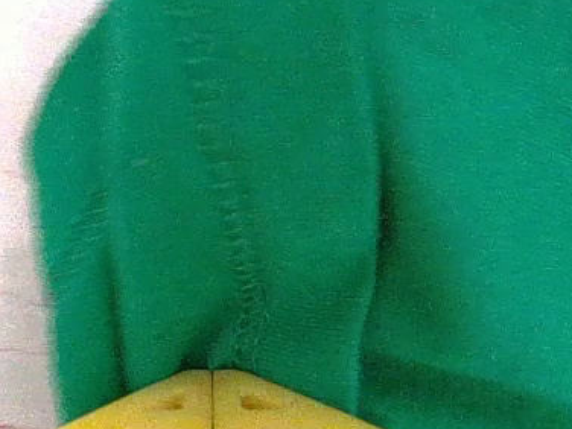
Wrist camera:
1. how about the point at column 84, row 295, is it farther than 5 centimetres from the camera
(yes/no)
Yes.
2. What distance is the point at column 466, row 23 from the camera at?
Approximately 9.8 centimetres.
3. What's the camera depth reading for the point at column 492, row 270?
Approximately 10.2 centimetres.
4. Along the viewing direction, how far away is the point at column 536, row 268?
Approximately 10.4 centimetres.
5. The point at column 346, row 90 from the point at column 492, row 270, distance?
Approximately 3.8 centimetres.
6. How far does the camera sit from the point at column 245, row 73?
Approximately 9.0 centimetres.
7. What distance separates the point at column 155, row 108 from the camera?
Approximately 8.7 centimetres.
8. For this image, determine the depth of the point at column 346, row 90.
Approximately 9.2 centimetres.
